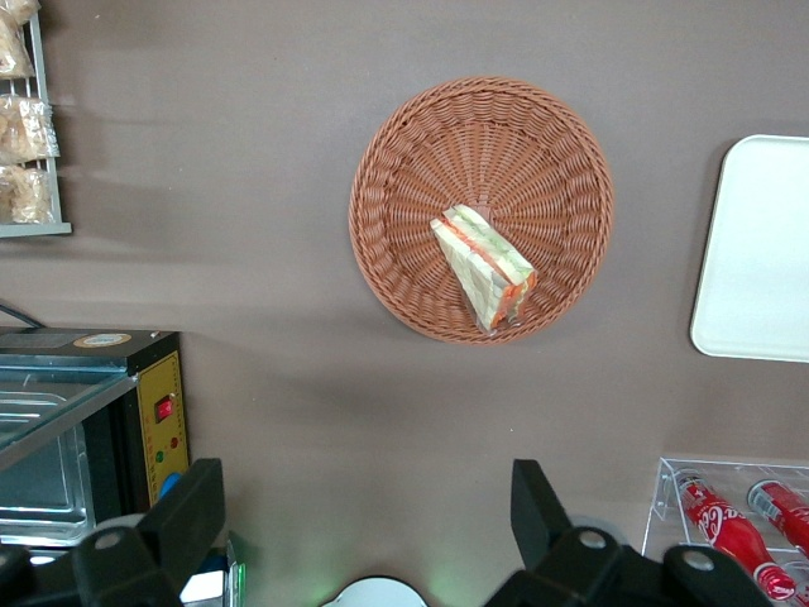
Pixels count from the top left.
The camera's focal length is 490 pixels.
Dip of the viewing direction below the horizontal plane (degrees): 78°
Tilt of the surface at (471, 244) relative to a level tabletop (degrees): 57°
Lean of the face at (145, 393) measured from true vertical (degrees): 0°
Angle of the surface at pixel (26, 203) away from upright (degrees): 71°
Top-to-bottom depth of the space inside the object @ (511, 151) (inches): 1.7 in
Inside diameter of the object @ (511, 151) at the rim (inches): 10.9 in
